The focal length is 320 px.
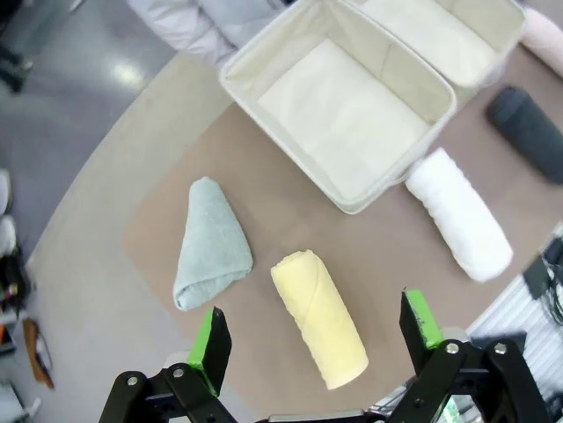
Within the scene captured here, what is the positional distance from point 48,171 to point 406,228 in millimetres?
2355

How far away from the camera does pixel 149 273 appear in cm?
61.0

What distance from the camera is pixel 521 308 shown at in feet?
1.840

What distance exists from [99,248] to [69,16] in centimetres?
213.7

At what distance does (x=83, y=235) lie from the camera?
5.669 ft

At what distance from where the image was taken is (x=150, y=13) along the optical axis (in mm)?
476

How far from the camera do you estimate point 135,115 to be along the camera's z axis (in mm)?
1647

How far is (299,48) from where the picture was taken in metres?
0.518

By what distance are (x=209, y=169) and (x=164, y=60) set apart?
4.783 ft

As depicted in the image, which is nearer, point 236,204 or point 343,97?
point 343,97

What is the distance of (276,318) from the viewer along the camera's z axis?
0.546m

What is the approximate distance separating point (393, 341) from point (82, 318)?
6.564 ft

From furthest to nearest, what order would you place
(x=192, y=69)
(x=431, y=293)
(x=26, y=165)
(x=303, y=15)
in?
(x=26, y=165) > (x=192, y=69) > (x=431, y=293) > (x=303, y=15)

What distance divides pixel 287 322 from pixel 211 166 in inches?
12.42

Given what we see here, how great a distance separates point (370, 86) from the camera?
51.0cm

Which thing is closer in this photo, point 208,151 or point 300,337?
point 300,337

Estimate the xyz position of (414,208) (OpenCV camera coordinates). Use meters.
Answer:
(0.221, -0.012, 0.495)

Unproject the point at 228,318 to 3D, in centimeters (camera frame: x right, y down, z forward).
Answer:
(-9.8, 19.0, 56.6)

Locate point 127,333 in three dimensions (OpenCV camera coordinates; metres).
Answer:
(-0.895, 0.688, 1.634)

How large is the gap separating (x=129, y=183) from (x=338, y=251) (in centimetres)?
146.6

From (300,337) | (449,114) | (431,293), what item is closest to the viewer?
(449,114)

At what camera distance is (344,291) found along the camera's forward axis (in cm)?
51.9

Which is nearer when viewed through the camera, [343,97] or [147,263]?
[343,97]
